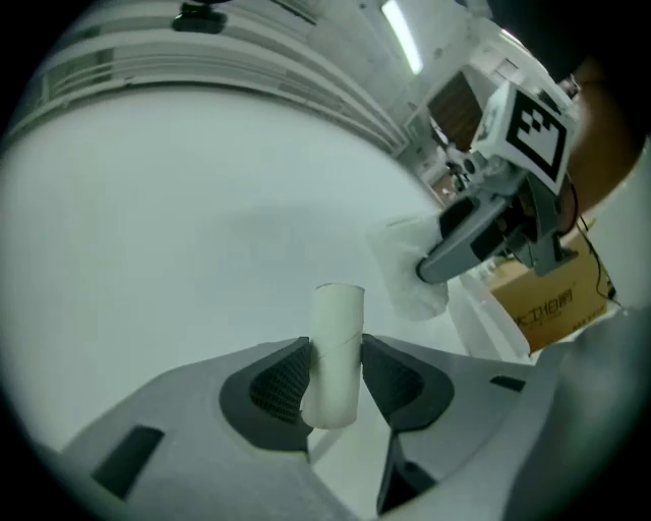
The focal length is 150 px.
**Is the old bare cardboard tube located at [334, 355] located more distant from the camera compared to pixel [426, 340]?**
no

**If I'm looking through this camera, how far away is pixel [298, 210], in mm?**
roughly 341 millimetres

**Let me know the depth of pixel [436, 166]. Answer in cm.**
roughly 369.6 centimetres

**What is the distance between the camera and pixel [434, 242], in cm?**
roughly 12.4 centimetres

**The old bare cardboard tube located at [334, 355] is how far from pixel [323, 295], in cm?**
roughly 4.2 centimetres

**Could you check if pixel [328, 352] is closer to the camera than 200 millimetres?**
yes

